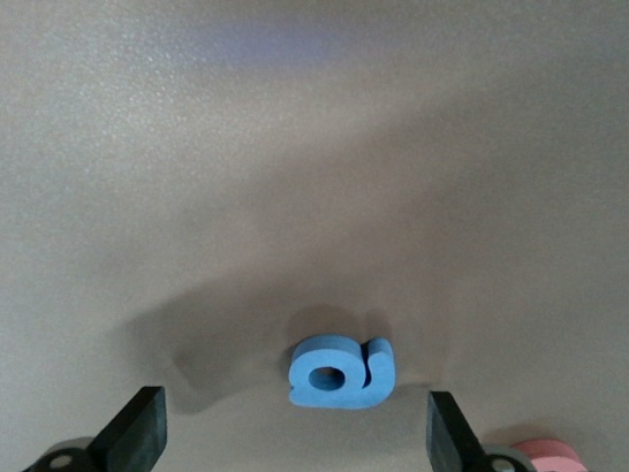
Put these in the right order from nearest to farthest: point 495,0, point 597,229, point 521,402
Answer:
point 495,0 < point 597,229 < point 521,402

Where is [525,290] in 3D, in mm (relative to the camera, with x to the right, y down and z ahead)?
(63, 16, 131)

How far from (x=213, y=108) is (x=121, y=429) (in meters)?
0.090

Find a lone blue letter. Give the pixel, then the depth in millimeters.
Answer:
[343, 374], 142 millimeters

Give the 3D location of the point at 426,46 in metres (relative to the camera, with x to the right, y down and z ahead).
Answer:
(0.027, -0.045, 0.106)

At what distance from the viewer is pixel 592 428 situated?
152 mm

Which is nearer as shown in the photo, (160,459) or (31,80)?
(31,80)

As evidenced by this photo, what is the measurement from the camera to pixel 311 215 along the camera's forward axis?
0.125 meters

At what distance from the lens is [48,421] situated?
0.161 meters

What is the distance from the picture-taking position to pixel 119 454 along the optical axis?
0.384 ft

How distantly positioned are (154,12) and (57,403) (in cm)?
13.4

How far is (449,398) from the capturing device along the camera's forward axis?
13.8cm

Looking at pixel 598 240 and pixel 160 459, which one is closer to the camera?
pixel 598 240

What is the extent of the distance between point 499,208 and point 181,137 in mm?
88

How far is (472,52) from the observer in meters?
0.106

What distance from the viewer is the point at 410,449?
16.0cm

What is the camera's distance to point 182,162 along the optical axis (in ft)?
0.395
